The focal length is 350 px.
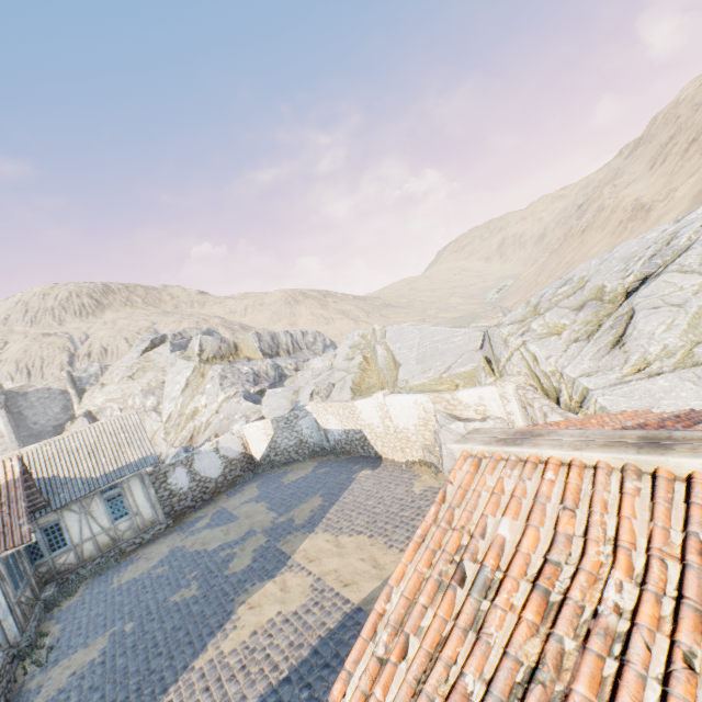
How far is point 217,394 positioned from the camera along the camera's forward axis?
32188 mm

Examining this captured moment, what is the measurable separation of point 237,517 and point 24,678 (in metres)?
7.69

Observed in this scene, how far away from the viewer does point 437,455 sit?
45.2 ft

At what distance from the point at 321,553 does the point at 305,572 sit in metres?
0.80

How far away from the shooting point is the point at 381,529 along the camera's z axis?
36.8ft

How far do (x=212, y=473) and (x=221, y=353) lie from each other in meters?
24.2

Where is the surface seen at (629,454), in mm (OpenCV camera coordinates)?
(2078, 775, 2623)

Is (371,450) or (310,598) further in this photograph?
(371,450)

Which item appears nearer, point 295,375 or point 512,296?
point 295,375

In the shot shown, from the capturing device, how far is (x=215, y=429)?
29891mm

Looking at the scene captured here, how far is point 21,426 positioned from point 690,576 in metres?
58.7

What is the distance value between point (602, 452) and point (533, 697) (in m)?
1.71

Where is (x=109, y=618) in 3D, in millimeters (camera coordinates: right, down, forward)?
(-8150, 9000, 11828)

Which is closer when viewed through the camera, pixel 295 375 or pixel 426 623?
pixel 426 623

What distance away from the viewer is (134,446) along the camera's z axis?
733 inches

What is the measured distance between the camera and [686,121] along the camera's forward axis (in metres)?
67.0

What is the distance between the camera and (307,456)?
21.4m

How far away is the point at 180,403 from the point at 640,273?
40483 millimetres

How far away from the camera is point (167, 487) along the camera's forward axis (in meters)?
19.0

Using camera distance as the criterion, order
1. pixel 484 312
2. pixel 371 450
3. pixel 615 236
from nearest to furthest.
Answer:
pixel 371 450 → pixel 615 236 → pixel 484 312

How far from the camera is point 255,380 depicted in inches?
1406

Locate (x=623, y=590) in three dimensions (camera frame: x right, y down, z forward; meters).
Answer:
(1.59, 1.40, 2.05)

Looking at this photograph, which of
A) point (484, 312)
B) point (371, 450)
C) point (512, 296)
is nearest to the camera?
point (371, 450)
